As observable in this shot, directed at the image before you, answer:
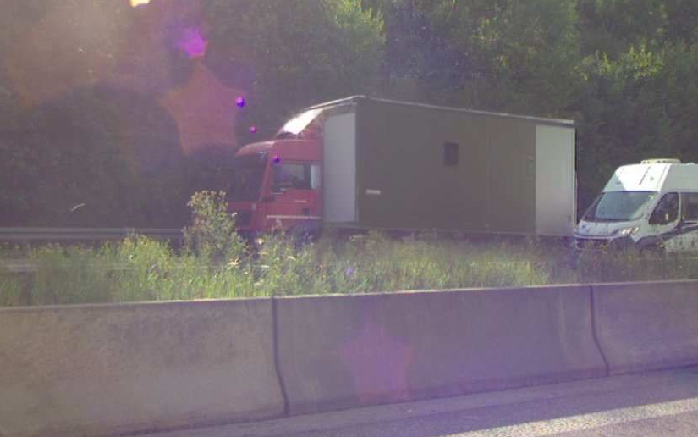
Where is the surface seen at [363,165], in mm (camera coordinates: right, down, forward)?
(343, -1266, 20647)

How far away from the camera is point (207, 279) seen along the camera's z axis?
6549mm

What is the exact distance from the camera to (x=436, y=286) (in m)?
7.33

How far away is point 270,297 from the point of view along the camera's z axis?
636cm

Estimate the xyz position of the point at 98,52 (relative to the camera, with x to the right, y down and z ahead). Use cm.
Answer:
(-809, -512, 2646)

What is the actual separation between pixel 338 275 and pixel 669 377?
10.4 feet

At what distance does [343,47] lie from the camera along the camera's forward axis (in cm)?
3146

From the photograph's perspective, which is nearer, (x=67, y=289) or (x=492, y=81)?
(x=67, y=289)

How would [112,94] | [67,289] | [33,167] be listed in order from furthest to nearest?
[112,94]
[33,167]
[67,289]

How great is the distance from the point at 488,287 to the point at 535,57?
96.3 ft

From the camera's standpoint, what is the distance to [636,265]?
397 inches

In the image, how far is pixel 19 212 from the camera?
86.6 feet

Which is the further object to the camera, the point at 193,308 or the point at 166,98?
the point at 166,98

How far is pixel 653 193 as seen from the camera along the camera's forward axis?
22.9 meters

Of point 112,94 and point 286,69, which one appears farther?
point 286,69

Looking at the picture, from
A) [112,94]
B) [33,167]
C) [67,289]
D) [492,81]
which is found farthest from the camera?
[492,81]

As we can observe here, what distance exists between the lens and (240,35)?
96.8 feet

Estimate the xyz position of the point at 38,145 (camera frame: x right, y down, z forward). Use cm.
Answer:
(-987, -223, 2606)

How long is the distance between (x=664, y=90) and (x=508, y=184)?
2580 cm

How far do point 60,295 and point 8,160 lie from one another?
20.7m

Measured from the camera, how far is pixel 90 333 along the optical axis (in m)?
5.61

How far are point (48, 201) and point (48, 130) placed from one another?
642 cm

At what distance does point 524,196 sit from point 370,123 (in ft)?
17.6
